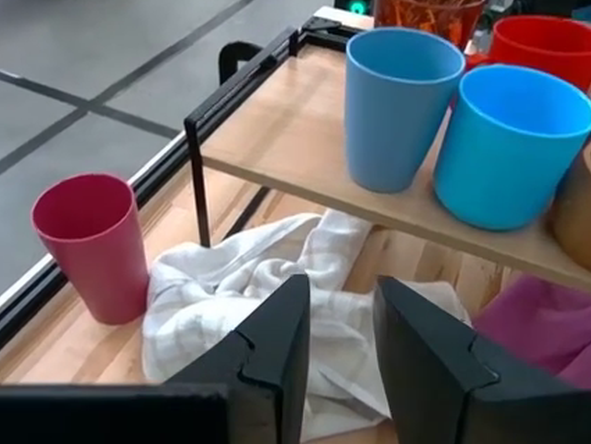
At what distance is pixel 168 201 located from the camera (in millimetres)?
543

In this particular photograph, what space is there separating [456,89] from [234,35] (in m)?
2.883

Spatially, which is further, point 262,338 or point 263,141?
point 263,141

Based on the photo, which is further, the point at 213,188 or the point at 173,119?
the point at 173,119

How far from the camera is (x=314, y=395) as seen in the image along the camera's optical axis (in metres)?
0.355

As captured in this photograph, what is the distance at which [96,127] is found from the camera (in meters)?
2.130

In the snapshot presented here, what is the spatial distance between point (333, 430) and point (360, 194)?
188 mm

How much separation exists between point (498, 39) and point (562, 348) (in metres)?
0.288

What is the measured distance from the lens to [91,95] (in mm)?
2327

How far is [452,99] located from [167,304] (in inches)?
10.30

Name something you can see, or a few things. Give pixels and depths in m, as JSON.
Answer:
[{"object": "shelf", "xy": [319, 174], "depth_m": 0.362}]

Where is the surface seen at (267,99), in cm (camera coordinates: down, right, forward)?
(-11.8, -2.7, 43.5)

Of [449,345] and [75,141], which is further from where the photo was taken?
[75,141]

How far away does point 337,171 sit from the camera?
366mm

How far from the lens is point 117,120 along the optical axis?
7.127ft

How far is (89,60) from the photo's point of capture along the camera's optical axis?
2.591 metres

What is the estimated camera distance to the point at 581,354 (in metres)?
0.413

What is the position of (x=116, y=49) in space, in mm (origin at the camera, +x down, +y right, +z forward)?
(-1032, -1071, 2702)
